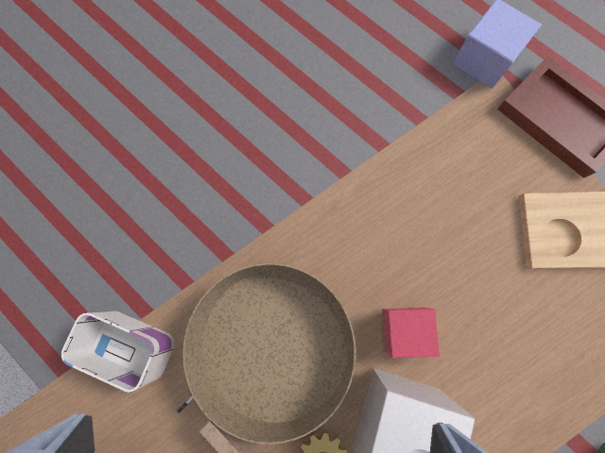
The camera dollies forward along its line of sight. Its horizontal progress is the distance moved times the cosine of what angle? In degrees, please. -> 79
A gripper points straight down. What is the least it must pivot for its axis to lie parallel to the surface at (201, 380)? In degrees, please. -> 3
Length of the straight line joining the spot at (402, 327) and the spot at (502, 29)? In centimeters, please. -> 24
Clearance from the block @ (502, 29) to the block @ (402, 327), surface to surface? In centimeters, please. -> 20
